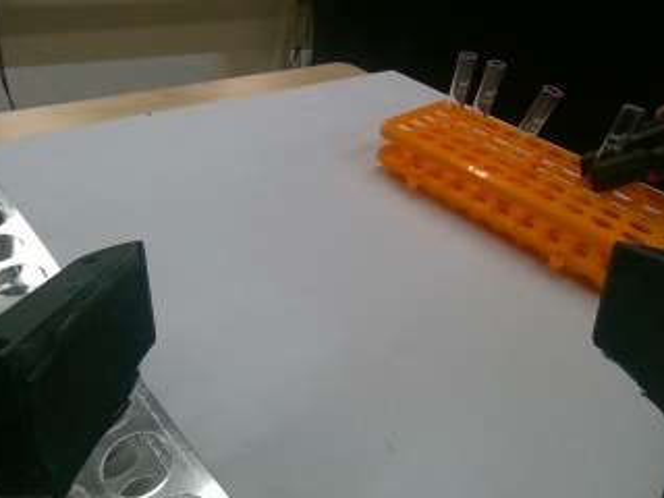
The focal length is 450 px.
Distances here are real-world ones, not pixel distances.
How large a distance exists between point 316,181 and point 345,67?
0.402 metres

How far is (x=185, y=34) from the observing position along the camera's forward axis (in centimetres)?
158.6

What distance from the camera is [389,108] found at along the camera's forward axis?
0.571 meters

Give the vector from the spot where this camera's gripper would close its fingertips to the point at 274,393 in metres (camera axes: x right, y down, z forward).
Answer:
(-0.038, 0.074, 0.124)

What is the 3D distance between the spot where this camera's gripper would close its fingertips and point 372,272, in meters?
0.215

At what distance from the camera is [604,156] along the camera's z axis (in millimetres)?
357

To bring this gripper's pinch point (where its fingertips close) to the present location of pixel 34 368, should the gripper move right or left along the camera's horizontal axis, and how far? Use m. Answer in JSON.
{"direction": "left", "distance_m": 0.047}

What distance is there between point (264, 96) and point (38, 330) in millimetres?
518

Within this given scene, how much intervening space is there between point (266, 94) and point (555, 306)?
398mm

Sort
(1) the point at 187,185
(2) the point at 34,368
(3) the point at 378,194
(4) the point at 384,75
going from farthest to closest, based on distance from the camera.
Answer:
1. (4) the point at 384,75
2. (3) the point at 378,194
3. (1) the point at 187,185
4. (2) the point at 34,368

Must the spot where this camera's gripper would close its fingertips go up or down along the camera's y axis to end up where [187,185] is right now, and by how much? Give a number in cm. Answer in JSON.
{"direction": "up", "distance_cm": 5.4}

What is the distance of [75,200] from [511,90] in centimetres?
111.2

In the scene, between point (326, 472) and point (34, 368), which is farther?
point (326, 472)

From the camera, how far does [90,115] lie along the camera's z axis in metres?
0.478

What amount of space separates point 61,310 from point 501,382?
256 mm

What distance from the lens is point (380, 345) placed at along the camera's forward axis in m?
0.274

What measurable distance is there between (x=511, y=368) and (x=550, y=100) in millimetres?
204

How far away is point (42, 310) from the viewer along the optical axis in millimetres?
64

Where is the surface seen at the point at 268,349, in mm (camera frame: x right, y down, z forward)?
(-36, 58, 257)

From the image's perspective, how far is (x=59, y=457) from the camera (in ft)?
0.202

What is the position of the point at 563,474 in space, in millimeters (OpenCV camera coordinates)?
(117, 114, 229)

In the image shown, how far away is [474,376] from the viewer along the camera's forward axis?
268 millimetres

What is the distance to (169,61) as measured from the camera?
162.2 cm

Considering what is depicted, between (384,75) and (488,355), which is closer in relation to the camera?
(488,355)

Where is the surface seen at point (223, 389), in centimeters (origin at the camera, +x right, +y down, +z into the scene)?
(-5.7, 7.3, 23.3)

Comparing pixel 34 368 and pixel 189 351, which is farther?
pixel 189 351

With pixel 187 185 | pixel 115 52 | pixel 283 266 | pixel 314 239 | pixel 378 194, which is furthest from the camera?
pixel 115 52
